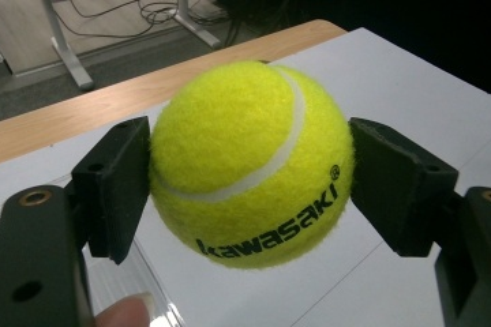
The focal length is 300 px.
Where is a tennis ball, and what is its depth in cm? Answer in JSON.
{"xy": [251, 164], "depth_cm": 6.4}
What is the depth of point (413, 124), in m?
0.42
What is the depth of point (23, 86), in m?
1.48
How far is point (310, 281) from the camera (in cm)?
25.8
